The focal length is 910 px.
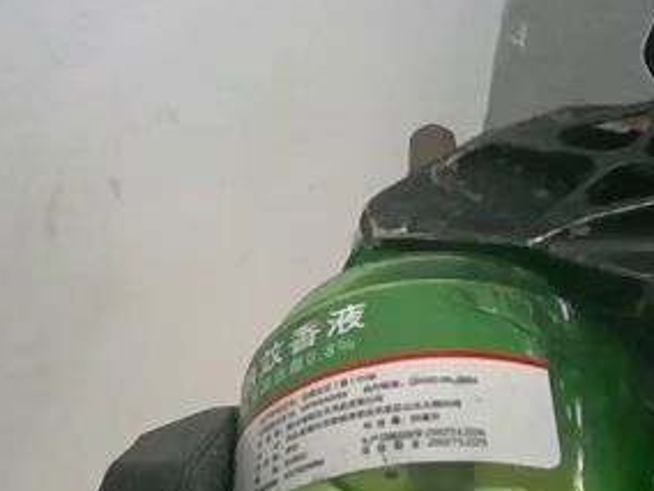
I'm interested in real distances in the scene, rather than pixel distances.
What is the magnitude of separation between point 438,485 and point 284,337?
2.5 cm

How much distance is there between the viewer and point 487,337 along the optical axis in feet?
0.251

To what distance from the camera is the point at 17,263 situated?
25.3 centimetres

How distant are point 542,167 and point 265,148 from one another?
281 millimetres

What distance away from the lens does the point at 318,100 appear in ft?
1.355

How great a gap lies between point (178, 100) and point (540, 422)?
0.829 feet

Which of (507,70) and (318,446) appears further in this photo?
(507,70)

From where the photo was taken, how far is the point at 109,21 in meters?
0.266

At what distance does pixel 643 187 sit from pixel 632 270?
0.46 inches

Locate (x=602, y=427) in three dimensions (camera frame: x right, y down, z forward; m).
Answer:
(0.023, 0.015, 0.075)

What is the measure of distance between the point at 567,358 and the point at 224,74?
26.9 centimetres

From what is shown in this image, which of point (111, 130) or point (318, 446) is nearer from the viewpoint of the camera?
point (318, 446)

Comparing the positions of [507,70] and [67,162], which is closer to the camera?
[67,162]

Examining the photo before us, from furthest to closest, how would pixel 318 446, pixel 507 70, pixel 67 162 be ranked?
pixel 507 70
pixel 67 162
pixel 318 446

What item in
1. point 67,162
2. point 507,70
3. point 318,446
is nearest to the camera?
point 318,446

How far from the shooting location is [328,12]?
399 millimetres

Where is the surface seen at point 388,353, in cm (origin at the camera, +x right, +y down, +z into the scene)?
(0.5, 0.9, 7.7)

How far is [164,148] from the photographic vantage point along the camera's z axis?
30.7cm

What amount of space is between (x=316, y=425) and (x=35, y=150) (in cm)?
19.5

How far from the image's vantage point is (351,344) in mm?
80

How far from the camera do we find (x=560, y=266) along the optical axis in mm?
87

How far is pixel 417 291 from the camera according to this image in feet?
0.267

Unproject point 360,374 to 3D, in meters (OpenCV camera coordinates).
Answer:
(0.003, 0.011, 0.077)
